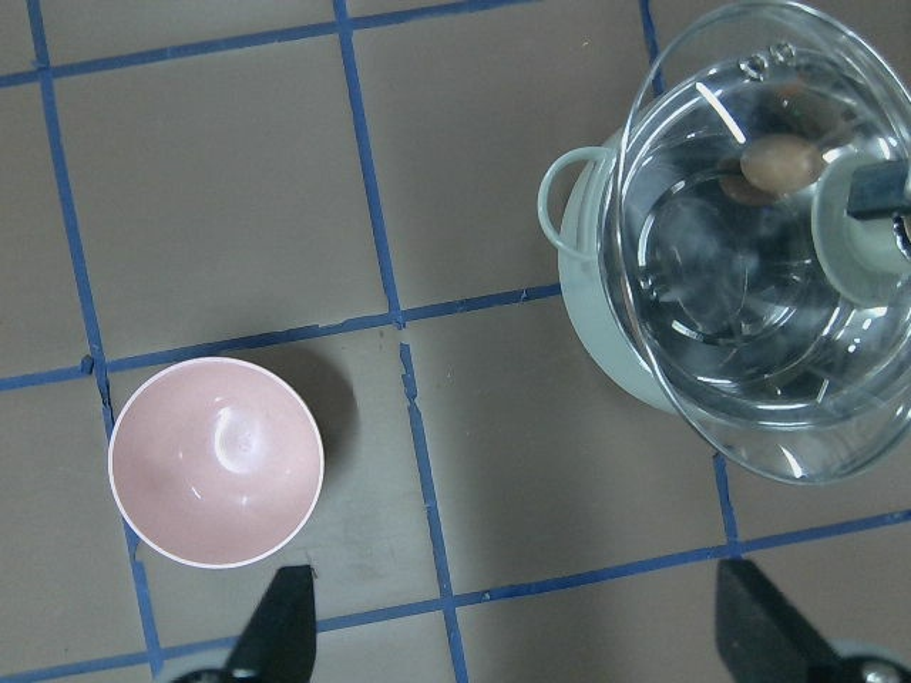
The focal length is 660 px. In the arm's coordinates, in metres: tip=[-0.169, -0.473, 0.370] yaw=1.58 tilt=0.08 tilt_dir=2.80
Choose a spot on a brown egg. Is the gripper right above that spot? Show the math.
Brown egg: at (779, 164)
Going straight down, the gripper lands at: (463, 400)
Gap right in the image ≈ 0.203 m
Gap up in the image ≈ 0.163 m
Image right, in the arm's axes = (cos(yaw), sin(yaw)) = (cos(1.58), sin(1.58)) = (-0.009, 1.000)
Image up, in the arm's axes = (-sin(yaw), cos(yaw)) = (-1.000, -0.009)
Move = gap right × image right + gap up × image up = 0.203 × (-0.009, 1.000) + 0.163 × (-1.000, -0.009) = (-0.165, 0.202) m
Target = tip + move = (-0.169, -0.473) + (-0.165, 0.202) = (-0.334, -0.271) m
Length of the move = √((-0.165)² + 0.202²) = 0.261 m
Lined up (within 0.02 m)? 0.261 ≥ 0.02, so no
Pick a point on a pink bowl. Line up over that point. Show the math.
Pink bowl: at (217, 444)
Going straight down, the gripper lands at: (463, 400)
Gap right in the image ≈ -0.193 m
Gap up in the image ≈ -0.032 m
Image right, in the arm's axes = (cos(yaw), sin(yaw)) = (cos(1.58), sin(1.58)) = (-0.009, 1.000)
Image up, in the arm's axes = (-sin(yaw), cos(yaw)) = (-1.000, -0.009)
Move = gap right × image right + gap up × image up = -0.193 × (-0.009, 1.000) + (-0.032) × (-1.000, -0.009) = (0.034, -0.193) m
Target = tip + move = (-0.169, -0.473) + (0.034, -0.193) = (-0.135, -0.666) m
Length of the move = √(0.034² + (-0.193)²) = 0.196 m
Lined up to begin with (within 0.02 m)? 0.196 ≥ 0.02, so no
